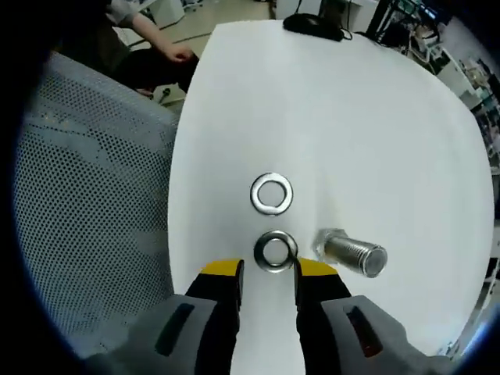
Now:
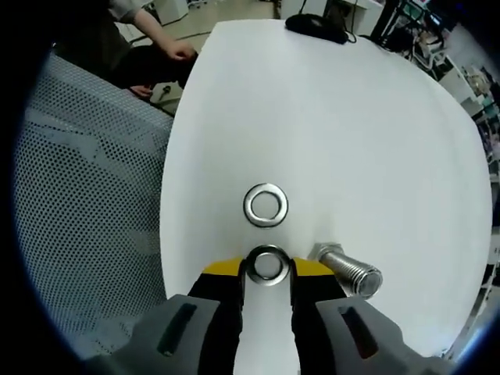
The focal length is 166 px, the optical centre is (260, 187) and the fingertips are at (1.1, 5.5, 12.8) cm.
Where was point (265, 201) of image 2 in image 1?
[271, 190]
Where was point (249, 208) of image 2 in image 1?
[256, 197]
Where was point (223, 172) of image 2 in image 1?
[229, 163]
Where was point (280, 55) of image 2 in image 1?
[280, 54]
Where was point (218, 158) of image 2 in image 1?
[224, 151]
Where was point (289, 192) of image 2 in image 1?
[293, 181]
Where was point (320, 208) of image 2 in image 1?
[323, 196]
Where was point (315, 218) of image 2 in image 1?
[318, 205]
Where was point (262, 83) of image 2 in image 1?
[264, 80]
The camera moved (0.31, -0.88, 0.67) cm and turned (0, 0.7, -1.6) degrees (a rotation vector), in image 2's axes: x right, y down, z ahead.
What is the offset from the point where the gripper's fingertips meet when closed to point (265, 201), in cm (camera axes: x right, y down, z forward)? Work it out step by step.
Match in image 1: (271, 190)
Lens distortion: small
Corrected for the turn = (271, 190) rotated by (0, -0.7, 1.6) degrees = (269, 190)
Parallax in y = 190 - 201 = -11 px
Pixels from centre = 190 - 187 = 3 px
Depth = (focal length * move down - pixels from centre * move ahead) / parallax = (166 * (-0.88) - 3 * 0.67) / (-11) = (-146.08 - 2.01) / (-11) = -148.09 / (-11) = 13.5 cm
Right of the camera = (x - centre x) * depth / focal length = (265 - 260) * 13.5 / 166 = 0.4 cm
Down from the camera = (y - centre y) * depth / focal length = (201 - 187) * 13.5 / 166 = 1.1 cm
Offset = (right, down, depth) - fingertips = (0.4, 1.1, 13.5) - (1.1, 5.5, 12.8) = (-0.7, -4.4, 0.7) cm
Would closing now pinch that exact spot? no
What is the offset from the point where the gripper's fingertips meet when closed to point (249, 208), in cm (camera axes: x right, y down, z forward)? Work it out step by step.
Match in image 1: (256, 197)
Lens distortion: small
Corrected for the turn = (256, 197) rotated by (0, -0.7, 1.6) degrees = (254, 197)
Parallax in y = 197 - 208 = -11 px
Pixels from centre = 197 - 187 = 10 px
Depth = (focal length * move down - pixels from centre * move ahead) / parallax = (166 * (-0.88) - 10 * 0.67) / (-11) = (-146.08 - 6.7) / (-11) = -152.78 / (-11) = 13.9 cm
Right of the camera = (x - centre x) * depth / focal length = (249 - 260) * 13.9 / 166 = -0.9 cm
Down from the camera = (y - centre y) * depth / focal length = (208 - 187) * 13.9 / 166 = 1.8 cm
Offset = (right, down, depth) - fingertips = (-0.9, 1.8, 13.9) - (1.1, 5.5, 12.8) = (-2.0, -3.7, 1.1) cm
Would closing now pinch that exact spot? no
